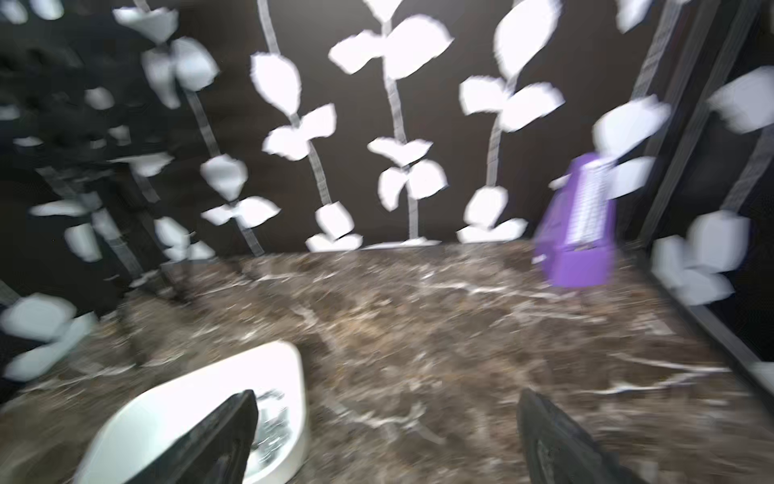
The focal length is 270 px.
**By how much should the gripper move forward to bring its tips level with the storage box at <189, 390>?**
186 mm

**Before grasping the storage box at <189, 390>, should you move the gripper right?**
no

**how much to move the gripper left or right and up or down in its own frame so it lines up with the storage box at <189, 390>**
left 267 mm and down 241 mm

